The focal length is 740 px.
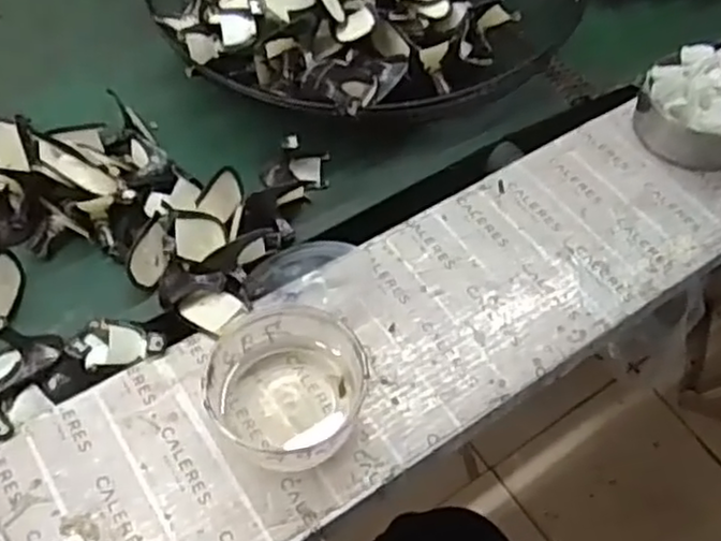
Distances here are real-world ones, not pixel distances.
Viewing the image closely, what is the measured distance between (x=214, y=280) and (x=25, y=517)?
0.230 metres

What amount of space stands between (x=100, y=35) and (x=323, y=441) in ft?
1.962

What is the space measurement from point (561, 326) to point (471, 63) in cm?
30.5

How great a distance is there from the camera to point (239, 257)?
0.663m

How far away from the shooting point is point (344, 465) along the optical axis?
1.861ft

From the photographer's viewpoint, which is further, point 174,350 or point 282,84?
point 282,84

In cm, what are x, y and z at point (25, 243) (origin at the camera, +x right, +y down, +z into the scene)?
(-30.3, -2.4, 69.3)

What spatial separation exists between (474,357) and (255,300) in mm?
198

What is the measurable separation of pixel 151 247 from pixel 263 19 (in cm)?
23.7

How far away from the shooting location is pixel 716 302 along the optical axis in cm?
158.8

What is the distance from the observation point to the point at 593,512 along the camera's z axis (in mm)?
1395

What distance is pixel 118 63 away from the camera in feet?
2.810

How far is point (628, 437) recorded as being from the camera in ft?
4.945

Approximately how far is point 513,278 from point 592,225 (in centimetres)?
10.8

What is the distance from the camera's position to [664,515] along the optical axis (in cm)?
138.7

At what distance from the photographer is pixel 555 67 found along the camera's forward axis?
0.859 m

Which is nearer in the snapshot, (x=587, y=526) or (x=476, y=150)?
(x=476, y=150)

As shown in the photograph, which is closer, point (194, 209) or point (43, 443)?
point (43, 443)

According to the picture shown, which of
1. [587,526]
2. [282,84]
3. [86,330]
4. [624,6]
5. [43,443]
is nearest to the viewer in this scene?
[43,443]

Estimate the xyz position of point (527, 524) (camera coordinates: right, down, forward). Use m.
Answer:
(0.327, 0.497, 1.399)

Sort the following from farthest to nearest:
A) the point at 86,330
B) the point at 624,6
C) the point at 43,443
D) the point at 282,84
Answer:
the point at 624,6, the point at 282,84, the point at 86,330, the point at 43,443

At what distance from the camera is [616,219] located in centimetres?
71.2

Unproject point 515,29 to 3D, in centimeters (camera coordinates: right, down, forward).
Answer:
(17.4, -26.8, 82.2)
